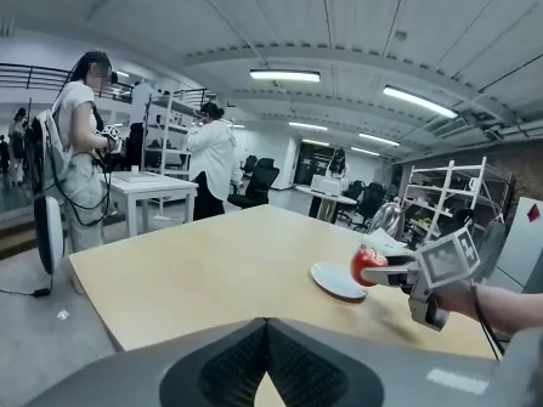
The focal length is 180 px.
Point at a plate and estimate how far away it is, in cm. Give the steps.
Pixel: (334, 276)
Edges: (313, 267), (366, 294)
Span in pixels = sqrt((366 - 313)**2 + (294 - 267)**2) = 59 px
Actual span ~ 14.6 cm
Distance = focal length * actual span / span in pixels = 180 * 14.6 / 59 = 44.5 cm
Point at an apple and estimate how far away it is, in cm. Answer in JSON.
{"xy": [366, 256], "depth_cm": 34.0}
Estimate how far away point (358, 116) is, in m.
3.933
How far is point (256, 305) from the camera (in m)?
0.318
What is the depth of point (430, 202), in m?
3.308
